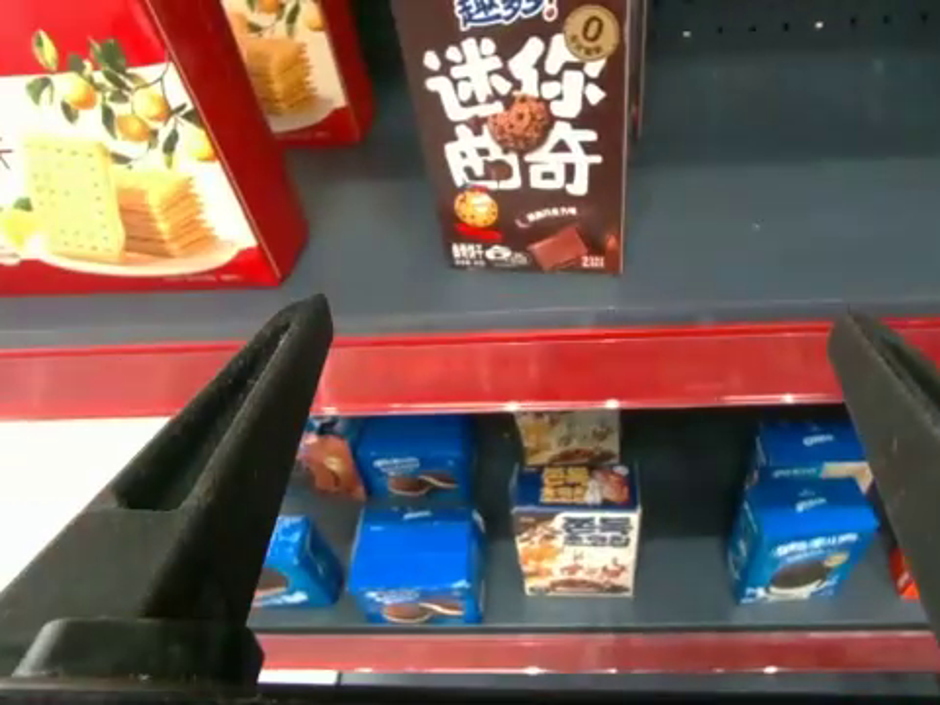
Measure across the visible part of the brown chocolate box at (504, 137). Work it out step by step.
Physical size ≈ 8.4 cm
Edge pixels: (422, 137), (627, 137)
Size in pixels = 627 - 422 = 205 px
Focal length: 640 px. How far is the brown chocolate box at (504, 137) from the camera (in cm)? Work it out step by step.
Distance from the camera = focal length × physical size / size in pixels = 640 × 8.4 / 205 = 26.2 cm
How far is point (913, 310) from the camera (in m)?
0.293
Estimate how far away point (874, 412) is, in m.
0.107
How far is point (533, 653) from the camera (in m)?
0.586
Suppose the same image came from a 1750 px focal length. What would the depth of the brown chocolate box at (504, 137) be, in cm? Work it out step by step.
Distance from the camera = focal length × physical size / size in pixels = 1750 × 8.4 / 205 = 71.7 cm
